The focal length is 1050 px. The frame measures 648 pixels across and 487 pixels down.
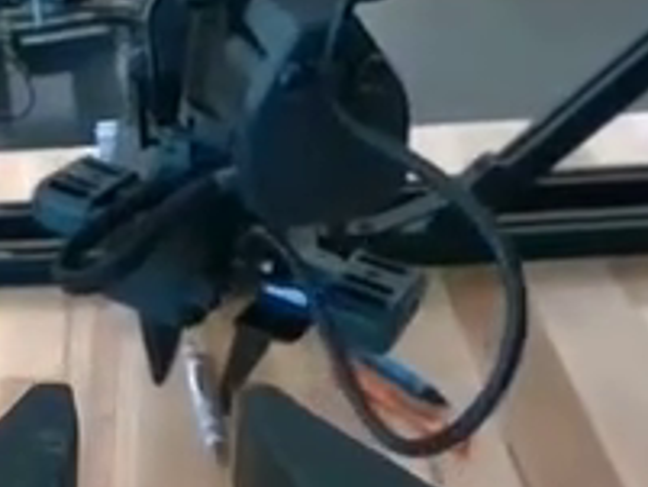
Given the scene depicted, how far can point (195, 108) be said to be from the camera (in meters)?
0.446

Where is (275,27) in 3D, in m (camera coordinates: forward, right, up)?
(0.358, -0.018, 0.072)

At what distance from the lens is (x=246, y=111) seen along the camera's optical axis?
0.357 meters

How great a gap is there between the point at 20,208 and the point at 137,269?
30.0 centimetres

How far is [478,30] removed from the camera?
3.415 metres

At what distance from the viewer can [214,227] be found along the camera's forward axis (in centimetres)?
42.1

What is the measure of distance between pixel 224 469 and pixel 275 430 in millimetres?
424

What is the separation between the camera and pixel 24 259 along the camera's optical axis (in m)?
0.626

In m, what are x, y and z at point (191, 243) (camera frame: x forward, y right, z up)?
(0.415, -0.053, 0.000)

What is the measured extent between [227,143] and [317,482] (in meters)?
0.353

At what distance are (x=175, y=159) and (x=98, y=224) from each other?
44 millimetres

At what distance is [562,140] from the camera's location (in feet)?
2.045

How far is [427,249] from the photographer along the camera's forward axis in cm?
65.3

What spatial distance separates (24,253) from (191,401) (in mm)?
168

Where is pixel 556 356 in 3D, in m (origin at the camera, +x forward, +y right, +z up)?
(0.589, 0.116, -0.059)

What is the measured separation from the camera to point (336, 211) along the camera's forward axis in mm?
372

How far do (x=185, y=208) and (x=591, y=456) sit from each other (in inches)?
9.18

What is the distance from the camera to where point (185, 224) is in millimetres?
419
